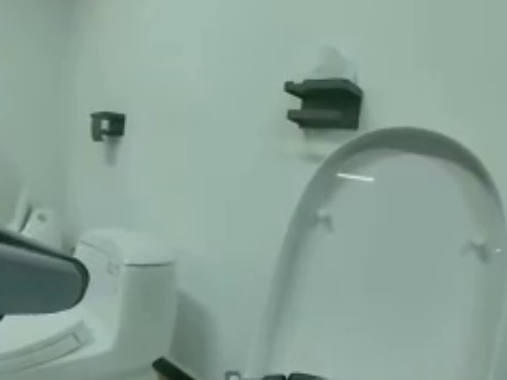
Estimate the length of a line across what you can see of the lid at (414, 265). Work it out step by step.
Real size ≈ 36.1 cm
Opposite edges: (283, 239), (505, 283)
Size in the image = √((505 - 283)² + (283 - 239)²) = 226 px
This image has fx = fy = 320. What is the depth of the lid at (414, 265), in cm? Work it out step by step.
Distance = focal length · real size / size in the image = 320 · 36.1 / 226 = 51.1 cm
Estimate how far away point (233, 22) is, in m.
1.004
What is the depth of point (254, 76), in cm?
95.3
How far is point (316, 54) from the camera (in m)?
0.823
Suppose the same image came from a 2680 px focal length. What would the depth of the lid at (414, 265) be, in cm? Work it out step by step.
Distance = focal length · real size / size in the image = 2680 · 36.1 / 226 = 428.1 cm
